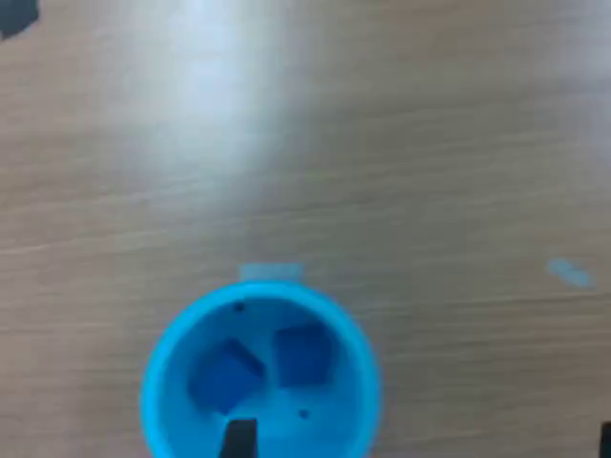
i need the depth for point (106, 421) I'd say 32.4 cm.
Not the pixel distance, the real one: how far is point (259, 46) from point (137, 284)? I get 14.4 cm.
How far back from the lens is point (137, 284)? It's roughly 31.9 cm from the lens.
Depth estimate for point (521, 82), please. Maybe 30.8 cm.
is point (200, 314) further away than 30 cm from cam No
